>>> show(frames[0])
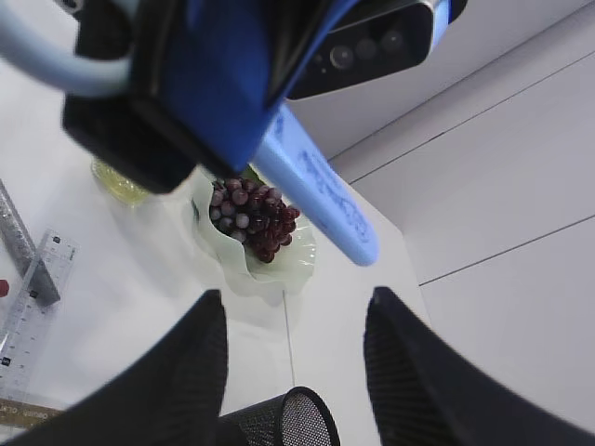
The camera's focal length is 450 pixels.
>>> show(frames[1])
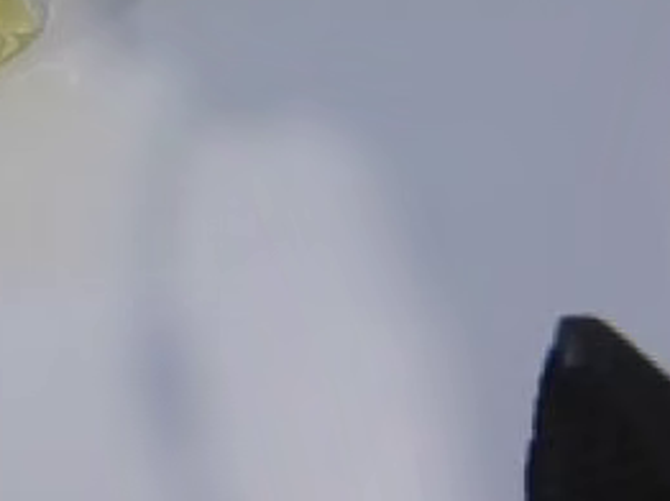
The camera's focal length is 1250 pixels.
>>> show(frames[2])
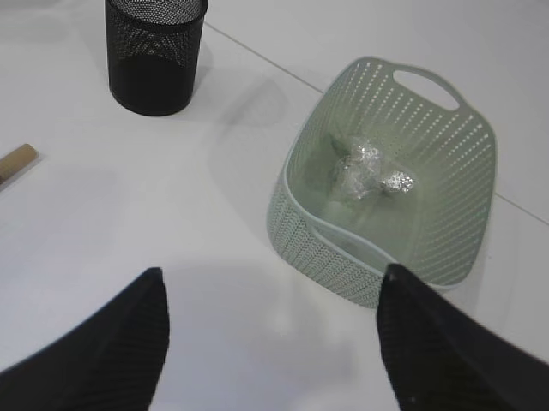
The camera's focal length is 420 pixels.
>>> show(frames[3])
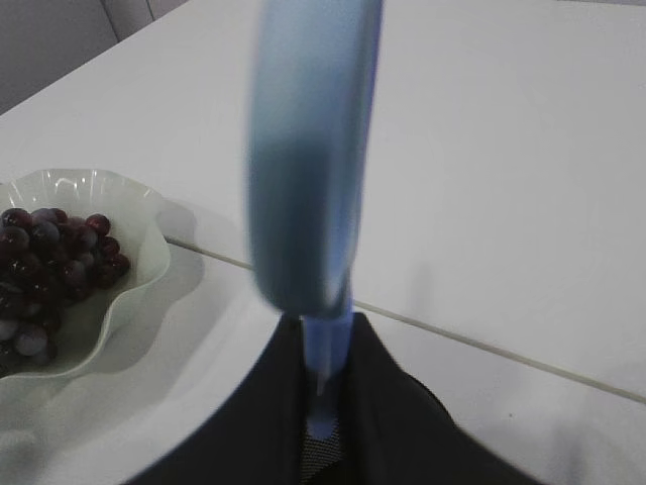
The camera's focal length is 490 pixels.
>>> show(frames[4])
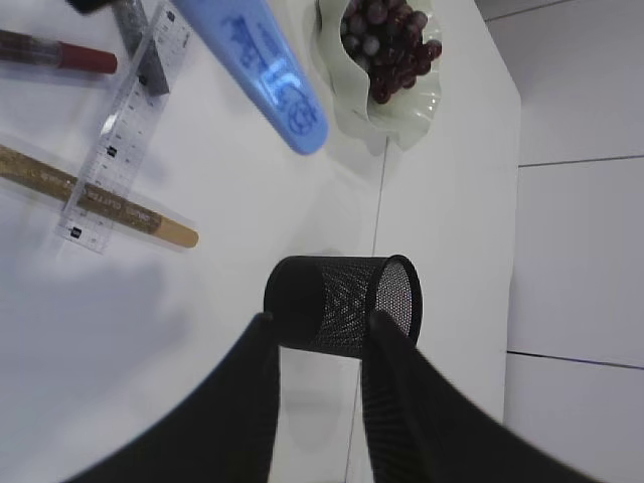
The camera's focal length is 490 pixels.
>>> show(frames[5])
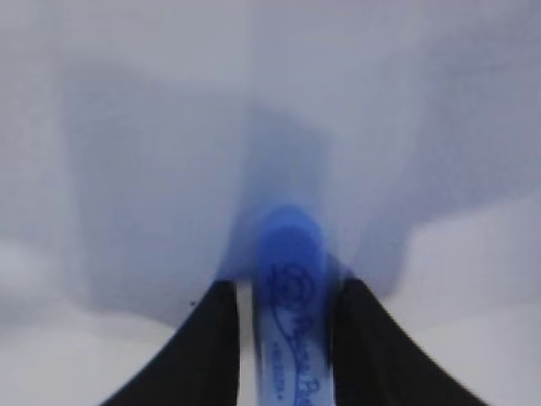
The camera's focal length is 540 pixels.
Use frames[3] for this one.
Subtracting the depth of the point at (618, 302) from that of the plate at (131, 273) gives six centimetres.
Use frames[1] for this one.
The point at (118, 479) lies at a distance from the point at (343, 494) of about six centimetres.
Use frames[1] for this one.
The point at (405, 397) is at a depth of thirty-five centimetres.
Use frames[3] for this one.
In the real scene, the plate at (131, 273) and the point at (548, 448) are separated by thirty centimetres, point to point.
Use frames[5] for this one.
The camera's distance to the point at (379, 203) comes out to eleven centimetres.
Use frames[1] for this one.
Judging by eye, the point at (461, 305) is thirty-five centimetres from the camera.
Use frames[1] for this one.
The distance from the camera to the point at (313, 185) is thirty-five centimetres.
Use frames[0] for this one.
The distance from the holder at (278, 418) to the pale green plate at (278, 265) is twenty-eight centimetres.
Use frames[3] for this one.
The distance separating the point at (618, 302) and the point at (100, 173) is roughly forty centimetres.
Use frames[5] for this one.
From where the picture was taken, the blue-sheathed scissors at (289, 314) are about eleven centimetres away.
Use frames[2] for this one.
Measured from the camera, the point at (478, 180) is thirty-seven centimetres away.
